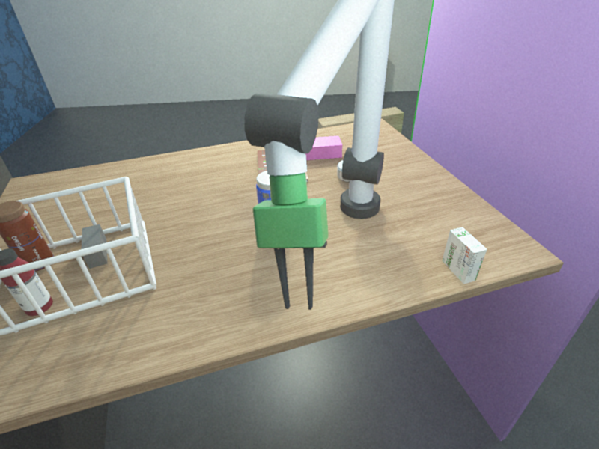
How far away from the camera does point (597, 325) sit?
1764 millimetres

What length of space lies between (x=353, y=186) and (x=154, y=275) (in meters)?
0.485

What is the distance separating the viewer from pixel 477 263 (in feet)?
2.400

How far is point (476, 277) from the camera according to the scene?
2.488 ft

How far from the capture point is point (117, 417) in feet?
4.911

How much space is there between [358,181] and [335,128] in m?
0.527

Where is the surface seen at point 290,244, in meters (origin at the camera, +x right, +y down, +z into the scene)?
(-0.014, 0.029, 0.554)

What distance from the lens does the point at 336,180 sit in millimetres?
1083

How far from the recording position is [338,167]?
3.526ft

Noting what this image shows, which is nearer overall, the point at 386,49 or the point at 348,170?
the point at 386,49

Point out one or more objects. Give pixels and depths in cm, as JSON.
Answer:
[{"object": "bottle", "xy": [28, 281], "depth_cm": 69.2}, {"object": "block", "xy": [93, 239], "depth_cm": 83.2}, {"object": "box", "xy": [463, 255], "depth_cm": 73.8}]

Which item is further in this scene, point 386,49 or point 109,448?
point 109,448

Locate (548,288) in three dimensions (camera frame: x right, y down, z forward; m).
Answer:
(0.673, 0.173, 1.038)

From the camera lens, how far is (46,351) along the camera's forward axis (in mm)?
666

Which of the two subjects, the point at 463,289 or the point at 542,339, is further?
the point at 542,339

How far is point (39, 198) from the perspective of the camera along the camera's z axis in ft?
2.654

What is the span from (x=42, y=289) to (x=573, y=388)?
1851 millimetres

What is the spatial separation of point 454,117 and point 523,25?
1.150 ft
